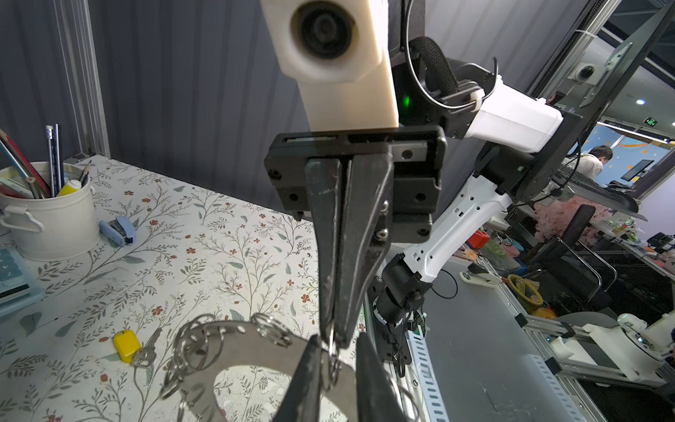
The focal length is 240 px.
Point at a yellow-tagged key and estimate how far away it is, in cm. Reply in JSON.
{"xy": [125, 340], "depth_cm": 32.9}
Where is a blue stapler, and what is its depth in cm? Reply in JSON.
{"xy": [118, 229], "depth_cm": 43.8}
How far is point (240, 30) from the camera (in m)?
0.508
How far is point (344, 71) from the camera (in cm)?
8.4
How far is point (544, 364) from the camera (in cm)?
60.5
